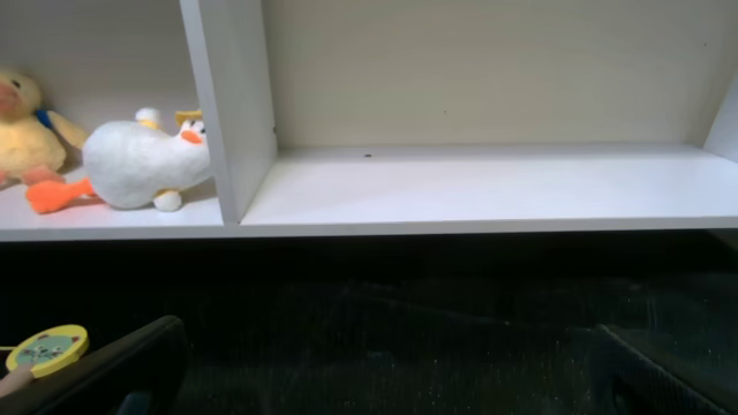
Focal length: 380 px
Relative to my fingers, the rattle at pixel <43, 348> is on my left.
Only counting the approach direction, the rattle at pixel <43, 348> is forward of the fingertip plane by 13cm.
